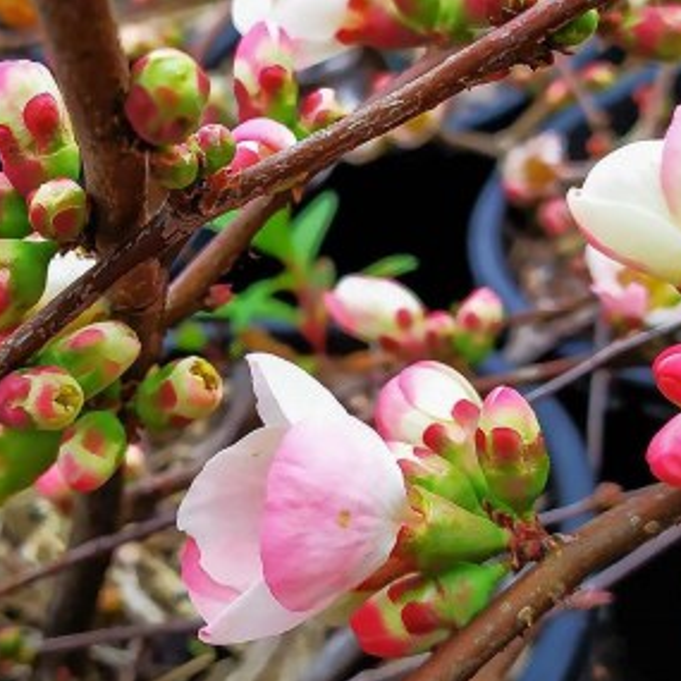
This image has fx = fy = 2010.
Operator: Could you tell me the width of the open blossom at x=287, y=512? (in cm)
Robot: 2.8
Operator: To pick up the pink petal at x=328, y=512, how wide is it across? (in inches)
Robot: 0.6
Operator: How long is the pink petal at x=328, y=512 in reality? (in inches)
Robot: 0.8
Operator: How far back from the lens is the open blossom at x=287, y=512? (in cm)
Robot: 20.8
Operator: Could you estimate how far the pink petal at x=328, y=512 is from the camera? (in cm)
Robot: 21.0
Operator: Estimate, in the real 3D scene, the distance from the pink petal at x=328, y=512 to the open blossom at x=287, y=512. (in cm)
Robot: 0.5
